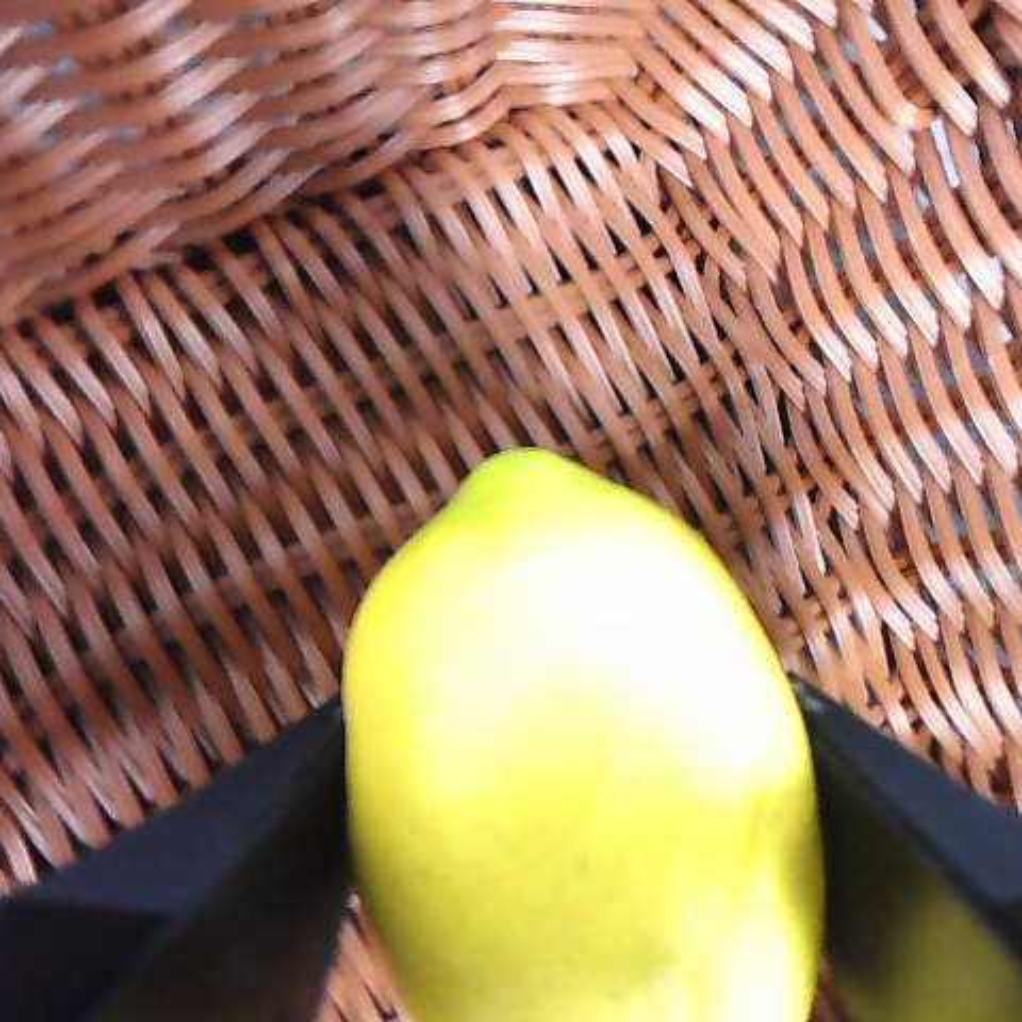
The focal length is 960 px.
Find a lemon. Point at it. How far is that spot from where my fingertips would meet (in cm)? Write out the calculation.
Where the fingertips would meet: at (577, 707), depth: about 13.3 cm
Lemon: at (586, 744), depth: about 9.2 cm
Forward = object depth - fingertip depth = 9.2 - 13.3 = -4.1 cm
Right of the fingertips: about 0.1 cm
Down from the fingertips: about -0.5 cm
Distance = sqrt(forward^2 + right^2 + down^2) = sqrt((-4.1)^2 + 0.1^2 + (-0.5)^2) = 4.1 cm
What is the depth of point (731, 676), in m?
0.10
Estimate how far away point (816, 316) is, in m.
0.15
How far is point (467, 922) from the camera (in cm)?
9.1
